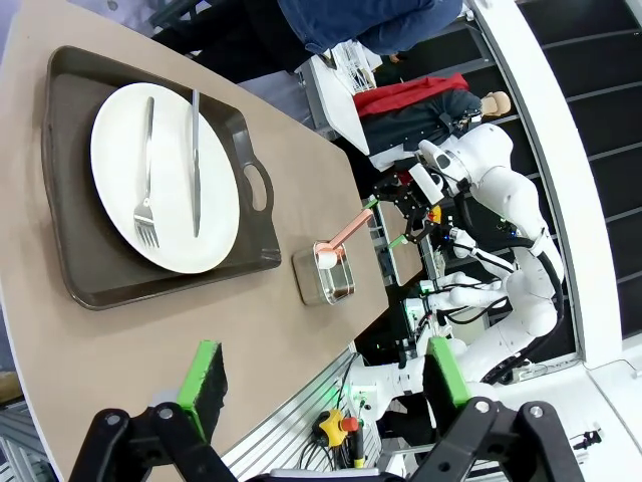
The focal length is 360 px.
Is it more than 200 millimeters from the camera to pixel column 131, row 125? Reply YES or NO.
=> YES.
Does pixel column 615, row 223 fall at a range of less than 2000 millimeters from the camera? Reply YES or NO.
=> NO.
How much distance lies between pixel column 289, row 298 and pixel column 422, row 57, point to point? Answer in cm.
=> About 501.0 centimeters, straight-line.
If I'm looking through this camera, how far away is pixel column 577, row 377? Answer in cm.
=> Depth: 355.7 centimeters.
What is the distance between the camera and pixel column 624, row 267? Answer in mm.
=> I'd estimate 3474 millimeters.
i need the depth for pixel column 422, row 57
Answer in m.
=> The depth is 4.553 meters.
